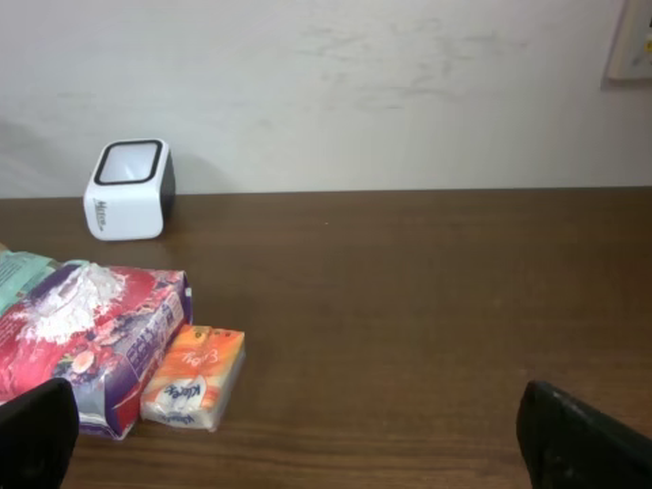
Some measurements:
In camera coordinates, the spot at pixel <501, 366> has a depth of 13 inches.
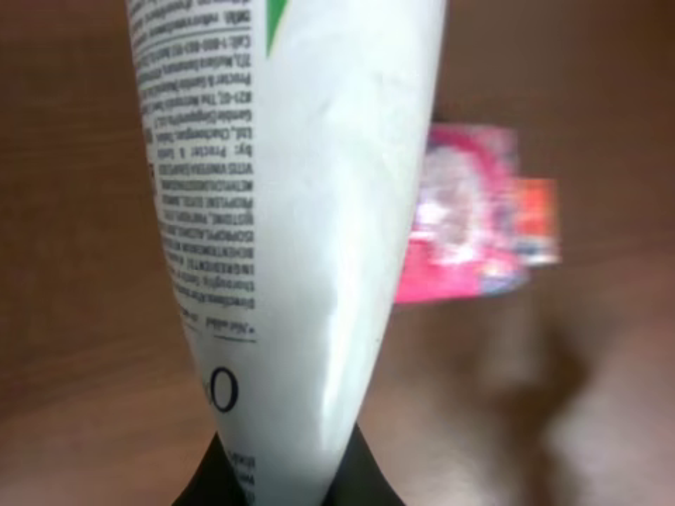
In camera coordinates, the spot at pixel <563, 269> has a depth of 18 inches.
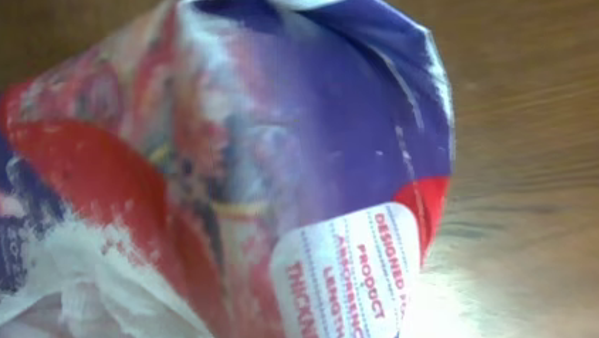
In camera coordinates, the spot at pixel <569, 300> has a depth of 11 inches.
